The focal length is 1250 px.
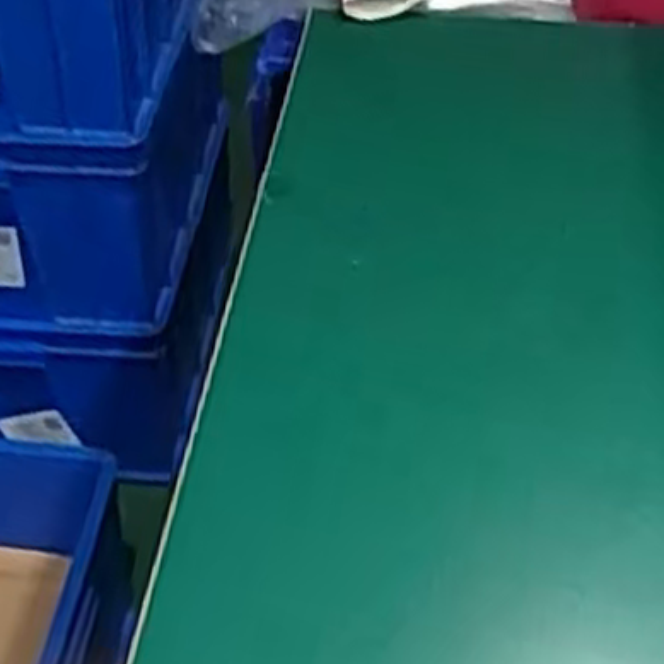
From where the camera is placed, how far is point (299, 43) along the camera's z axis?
3.476 ft

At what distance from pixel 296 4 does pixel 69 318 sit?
60.9 cm

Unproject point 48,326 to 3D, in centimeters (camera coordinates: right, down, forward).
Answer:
(-34.6, -0.7, 153.5)

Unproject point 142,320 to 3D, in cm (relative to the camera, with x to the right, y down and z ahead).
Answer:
(-22.9, -1.6, 151.4)

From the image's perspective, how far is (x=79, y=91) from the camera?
130.3cm

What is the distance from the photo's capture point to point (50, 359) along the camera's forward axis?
1.577 metres

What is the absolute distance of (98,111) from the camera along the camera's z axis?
1.317 meters

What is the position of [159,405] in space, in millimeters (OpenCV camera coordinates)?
(-219, 92, 1605)

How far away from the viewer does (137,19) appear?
4.332 feet

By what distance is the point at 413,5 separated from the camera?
992 mm

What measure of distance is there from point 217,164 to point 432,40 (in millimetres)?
1037

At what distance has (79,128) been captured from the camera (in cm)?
131.5

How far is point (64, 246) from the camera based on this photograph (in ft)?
4.749

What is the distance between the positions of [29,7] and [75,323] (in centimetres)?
42.2

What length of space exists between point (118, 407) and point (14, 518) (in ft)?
0.734

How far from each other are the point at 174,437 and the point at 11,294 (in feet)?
0.963

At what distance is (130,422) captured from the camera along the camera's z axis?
163.9cm
